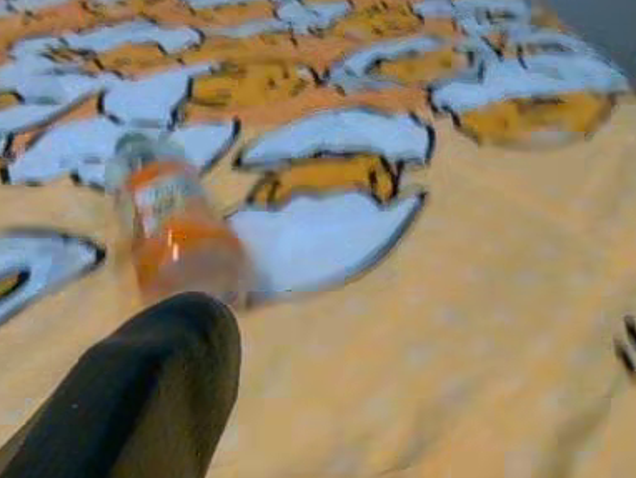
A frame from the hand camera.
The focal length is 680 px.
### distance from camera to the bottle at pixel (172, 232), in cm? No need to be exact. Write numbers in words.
thirty-five centimetres

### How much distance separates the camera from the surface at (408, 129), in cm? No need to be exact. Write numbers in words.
fifty-three centimetres

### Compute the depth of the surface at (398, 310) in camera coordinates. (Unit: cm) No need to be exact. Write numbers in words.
thirty-three centimetres

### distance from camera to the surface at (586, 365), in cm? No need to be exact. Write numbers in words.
twenty-nine centimetres

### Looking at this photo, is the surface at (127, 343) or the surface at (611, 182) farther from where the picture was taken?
the surface at (611, 182)

